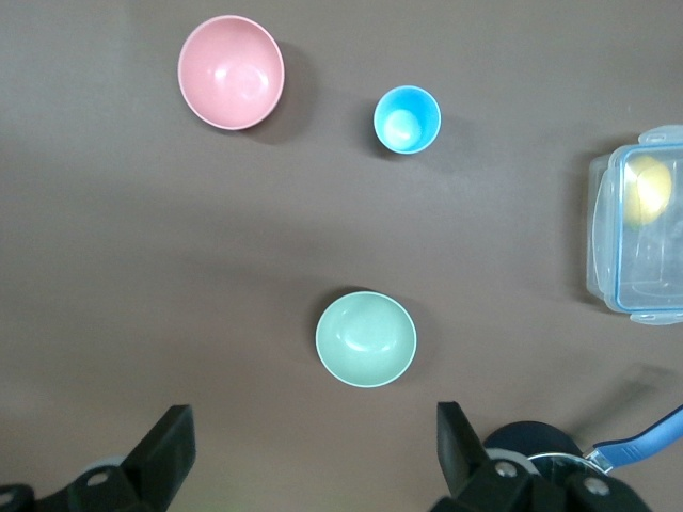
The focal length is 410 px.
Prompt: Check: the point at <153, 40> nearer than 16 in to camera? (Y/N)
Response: N

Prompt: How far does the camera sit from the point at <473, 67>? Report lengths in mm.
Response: 538 mm

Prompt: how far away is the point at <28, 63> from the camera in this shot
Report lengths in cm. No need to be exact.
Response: 58 cm

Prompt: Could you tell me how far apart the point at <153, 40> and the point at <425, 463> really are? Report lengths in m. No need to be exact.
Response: 0.73 m

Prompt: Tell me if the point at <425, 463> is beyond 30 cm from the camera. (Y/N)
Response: Y

